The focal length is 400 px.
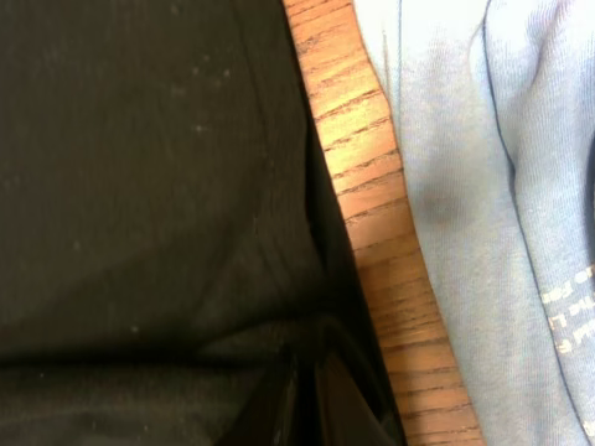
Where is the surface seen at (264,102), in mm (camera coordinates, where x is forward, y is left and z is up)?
(157, 13, 47)

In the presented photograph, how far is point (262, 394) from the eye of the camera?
2.70 inches

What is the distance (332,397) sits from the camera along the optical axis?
0.220ft

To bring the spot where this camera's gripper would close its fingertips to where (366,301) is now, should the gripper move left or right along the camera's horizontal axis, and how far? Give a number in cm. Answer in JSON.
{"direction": "right", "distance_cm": 2.5}

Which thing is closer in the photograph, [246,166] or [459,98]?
[459,98]

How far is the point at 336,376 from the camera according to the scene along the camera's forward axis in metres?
0.07

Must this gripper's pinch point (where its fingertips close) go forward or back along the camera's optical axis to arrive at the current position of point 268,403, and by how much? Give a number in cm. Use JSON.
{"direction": "back", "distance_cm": 3.0}

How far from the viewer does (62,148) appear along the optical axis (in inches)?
6.85

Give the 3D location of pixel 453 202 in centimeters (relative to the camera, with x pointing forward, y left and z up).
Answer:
(14.1, -5.5, 0.7)

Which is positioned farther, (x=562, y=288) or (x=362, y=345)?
(x=362, y=345)

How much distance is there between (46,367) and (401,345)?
0.16m

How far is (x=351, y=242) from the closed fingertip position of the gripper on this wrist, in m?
0.07

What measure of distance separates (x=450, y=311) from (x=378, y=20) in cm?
10.7

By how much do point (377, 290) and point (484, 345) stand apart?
4.3 centimetres

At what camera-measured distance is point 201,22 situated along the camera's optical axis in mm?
161

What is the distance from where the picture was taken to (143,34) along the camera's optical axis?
0.16 m

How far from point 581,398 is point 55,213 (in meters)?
0.22

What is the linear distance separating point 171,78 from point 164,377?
12.2 centimetres

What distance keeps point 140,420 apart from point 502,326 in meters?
0.14

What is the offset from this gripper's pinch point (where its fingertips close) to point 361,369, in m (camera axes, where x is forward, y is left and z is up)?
(0.061, -0.023, -0.023)

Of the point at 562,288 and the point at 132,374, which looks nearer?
the point at 562,288

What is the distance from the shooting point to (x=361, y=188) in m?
0.15

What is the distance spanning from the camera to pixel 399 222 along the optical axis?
0.15 metres

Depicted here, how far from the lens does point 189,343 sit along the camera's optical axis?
0.558 ft

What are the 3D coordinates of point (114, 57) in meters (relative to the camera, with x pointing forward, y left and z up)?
(0.166, 0.075, 0.068)
